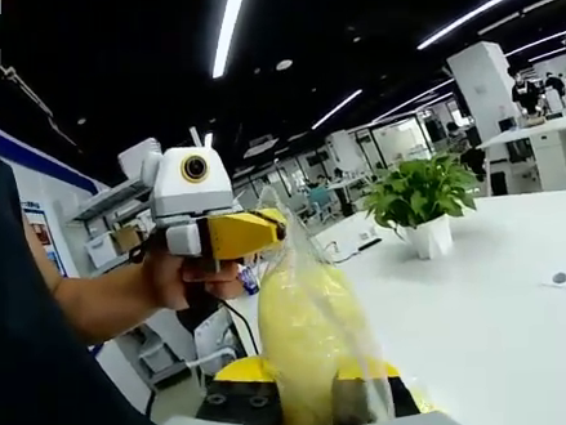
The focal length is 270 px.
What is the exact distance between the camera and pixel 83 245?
2095 mm

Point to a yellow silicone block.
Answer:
(303, 341)

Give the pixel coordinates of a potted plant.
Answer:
(415, 197)

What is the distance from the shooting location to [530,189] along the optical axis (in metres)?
2.366

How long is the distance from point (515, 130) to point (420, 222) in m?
3.427

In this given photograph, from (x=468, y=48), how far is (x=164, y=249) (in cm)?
608.1

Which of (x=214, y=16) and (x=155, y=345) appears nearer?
(x=214, y=16)

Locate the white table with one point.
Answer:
[564,367]

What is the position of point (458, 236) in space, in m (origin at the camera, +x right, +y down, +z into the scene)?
(0.603, 0.074, 0.794)

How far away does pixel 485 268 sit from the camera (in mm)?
542

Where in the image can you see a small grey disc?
(560, 278)

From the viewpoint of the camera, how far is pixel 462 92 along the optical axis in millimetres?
4294

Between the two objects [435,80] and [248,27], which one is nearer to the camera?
[248,27]

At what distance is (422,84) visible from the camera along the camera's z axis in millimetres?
5098

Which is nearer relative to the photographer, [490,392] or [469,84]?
[490,392]

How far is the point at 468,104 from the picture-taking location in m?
4.283

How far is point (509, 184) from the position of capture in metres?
2.935

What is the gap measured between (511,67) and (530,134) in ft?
5.027

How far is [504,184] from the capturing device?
8.781 ft

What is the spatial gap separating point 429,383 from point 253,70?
3.598m

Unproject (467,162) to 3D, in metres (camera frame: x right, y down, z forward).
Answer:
(3.055, -0.902, 3.744)
